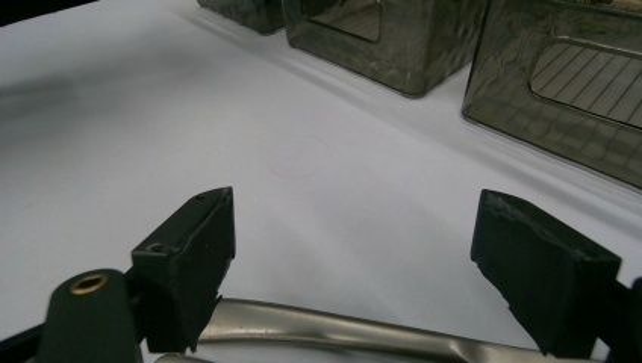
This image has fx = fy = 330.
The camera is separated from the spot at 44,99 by 29 cm.
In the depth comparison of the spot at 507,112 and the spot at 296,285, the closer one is the spot at 296,285.
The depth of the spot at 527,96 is 18 cm.
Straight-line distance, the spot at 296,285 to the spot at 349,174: 7 cm.
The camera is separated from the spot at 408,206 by 17 cm.
